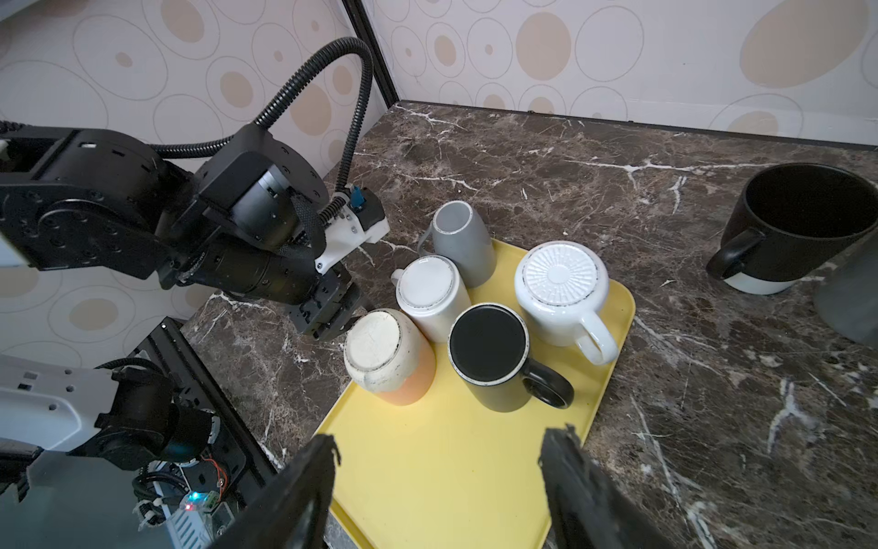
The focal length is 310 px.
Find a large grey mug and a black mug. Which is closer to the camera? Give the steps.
Large grey mug: at (461, 239), depth ~ 37.7 cm
Black mug: at (489, 340), depth ~ 29.8 cm
Compare the depths: 29.8 < 37.7
Answer: black mug
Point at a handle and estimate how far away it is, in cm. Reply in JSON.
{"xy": [724, 266], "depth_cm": 29.3}
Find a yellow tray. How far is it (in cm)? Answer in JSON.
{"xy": [437, 475], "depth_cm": 33.5}
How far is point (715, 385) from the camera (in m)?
0.305
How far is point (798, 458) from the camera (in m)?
0.262
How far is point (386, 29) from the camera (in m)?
0.726
